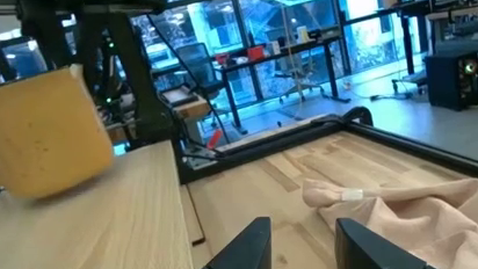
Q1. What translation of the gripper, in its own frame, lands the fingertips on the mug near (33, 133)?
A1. left by 209mm, down by 26mm, forward by 200mm

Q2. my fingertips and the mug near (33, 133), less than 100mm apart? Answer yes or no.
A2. no

